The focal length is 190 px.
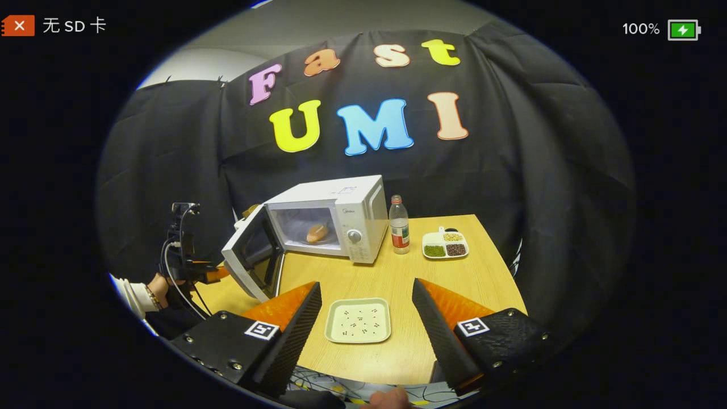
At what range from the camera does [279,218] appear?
0.657 m

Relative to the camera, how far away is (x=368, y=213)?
519mm

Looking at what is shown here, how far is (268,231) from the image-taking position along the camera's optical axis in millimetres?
591

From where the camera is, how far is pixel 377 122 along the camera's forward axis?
75.6 cm

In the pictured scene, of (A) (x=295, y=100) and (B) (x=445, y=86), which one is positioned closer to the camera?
(B) (x=445, y=86)

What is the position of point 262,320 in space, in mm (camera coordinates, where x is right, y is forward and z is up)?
(-61, 76, -76)

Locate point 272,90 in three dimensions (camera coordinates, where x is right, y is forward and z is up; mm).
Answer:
(-539, 750, 792)

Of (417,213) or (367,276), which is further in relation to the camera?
(417,213)

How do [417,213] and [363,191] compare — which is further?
[417,213]

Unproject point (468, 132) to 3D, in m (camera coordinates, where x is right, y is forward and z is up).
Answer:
(0.478, 0.660, 0.394)

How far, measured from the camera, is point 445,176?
30.06 inches

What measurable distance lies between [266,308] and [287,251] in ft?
2.189

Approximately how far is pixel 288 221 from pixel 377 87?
0.811 m

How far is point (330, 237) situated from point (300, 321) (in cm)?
60.5

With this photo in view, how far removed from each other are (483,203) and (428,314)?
2.763ft

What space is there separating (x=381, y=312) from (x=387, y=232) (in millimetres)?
420

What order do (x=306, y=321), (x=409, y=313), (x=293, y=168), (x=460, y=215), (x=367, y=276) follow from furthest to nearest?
(x=293, y=168)
(x=460, y=215)
(x=367, y=276)
(x=409, y=313)
(x=306, y=321)

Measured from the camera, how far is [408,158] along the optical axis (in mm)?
782

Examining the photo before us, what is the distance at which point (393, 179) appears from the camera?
835 millimetres

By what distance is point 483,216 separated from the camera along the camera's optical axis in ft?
2.504

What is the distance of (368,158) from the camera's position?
2.717 ft

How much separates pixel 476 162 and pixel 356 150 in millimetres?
574

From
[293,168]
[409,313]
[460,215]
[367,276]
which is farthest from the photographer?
[293,168]
